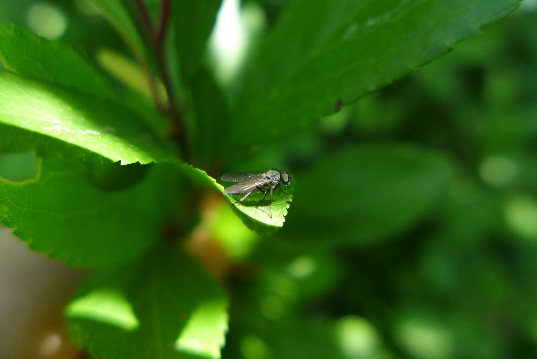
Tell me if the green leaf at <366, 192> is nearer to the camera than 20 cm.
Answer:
Yes.
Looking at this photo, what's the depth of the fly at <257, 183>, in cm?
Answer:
5.0 cm.
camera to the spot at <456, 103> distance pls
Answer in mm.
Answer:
84 mm.
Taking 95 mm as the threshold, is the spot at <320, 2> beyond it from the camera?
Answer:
No.
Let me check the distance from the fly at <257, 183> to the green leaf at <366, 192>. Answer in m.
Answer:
0.021 m.
